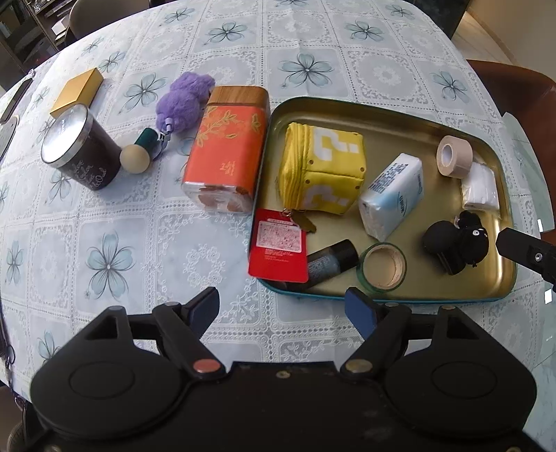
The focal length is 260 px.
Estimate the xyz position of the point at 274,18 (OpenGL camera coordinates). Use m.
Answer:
(-0.017, 0.392, -0.366)

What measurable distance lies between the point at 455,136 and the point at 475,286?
0.19 metres

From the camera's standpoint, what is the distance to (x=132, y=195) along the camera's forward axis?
27.5 cm

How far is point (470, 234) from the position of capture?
0.734ft

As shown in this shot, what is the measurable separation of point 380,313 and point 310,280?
124 mm

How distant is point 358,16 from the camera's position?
37.3 centimetres

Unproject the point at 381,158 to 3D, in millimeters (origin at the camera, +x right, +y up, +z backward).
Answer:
(113, 82, -277)

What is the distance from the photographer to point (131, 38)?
0.38 meters

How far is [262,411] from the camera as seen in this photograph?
1.79 inches

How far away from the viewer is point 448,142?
0.24 m

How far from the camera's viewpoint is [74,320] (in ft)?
0.77

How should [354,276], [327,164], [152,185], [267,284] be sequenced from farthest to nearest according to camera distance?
1. [152,185]
2. [354,276]
3. [267,284]
4. [327,164]

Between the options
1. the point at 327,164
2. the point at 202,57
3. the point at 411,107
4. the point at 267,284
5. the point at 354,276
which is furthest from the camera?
the point at 202,57

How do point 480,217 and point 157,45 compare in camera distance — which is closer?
point 480,217

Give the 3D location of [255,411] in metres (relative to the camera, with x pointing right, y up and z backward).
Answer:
(-0.006, -0.039, -0.046)

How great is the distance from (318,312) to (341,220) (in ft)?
0.31

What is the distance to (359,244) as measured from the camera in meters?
0.25

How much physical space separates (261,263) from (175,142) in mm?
195

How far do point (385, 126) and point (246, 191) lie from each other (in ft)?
0.63

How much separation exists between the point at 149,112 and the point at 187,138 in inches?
3.56

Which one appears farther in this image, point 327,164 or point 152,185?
point 152,185

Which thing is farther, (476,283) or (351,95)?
(351,95)

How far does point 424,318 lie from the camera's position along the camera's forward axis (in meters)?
0.09
